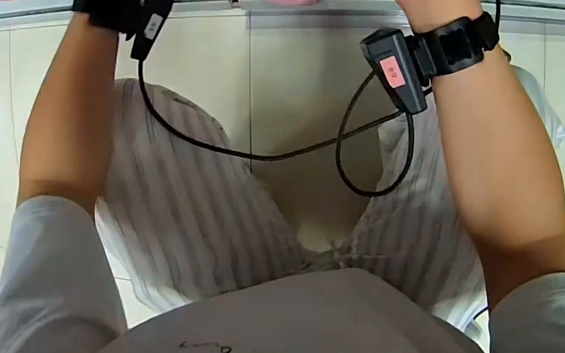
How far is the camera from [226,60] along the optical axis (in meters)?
0.750

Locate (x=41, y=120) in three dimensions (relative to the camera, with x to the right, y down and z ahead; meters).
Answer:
(-0.216, -0.041, 0.316)

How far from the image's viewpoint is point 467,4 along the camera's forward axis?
257 mm

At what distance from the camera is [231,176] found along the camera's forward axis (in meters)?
0.450

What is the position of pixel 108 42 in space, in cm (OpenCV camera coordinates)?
(-16.0, -11.8, 33.2)

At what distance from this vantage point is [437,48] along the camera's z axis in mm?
280

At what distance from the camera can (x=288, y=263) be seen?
0.516m

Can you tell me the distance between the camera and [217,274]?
44.5 cm

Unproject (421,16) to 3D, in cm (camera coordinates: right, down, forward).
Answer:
(10.7, -11.7, 27.7)

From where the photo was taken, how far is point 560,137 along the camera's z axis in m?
0.367

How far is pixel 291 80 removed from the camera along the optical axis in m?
0.731

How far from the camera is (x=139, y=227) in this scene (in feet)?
1.311
